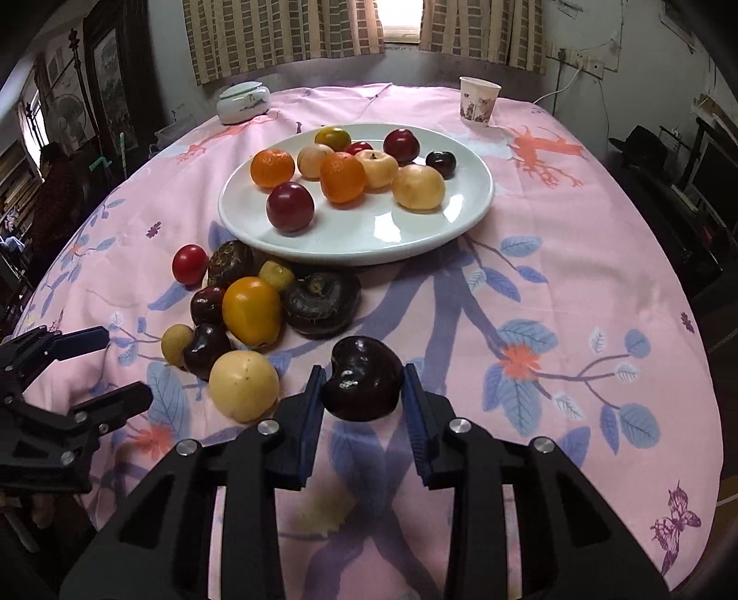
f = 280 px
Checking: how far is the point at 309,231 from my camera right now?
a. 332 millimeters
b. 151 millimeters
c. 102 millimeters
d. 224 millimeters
d
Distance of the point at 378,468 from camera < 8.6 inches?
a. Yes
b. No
a
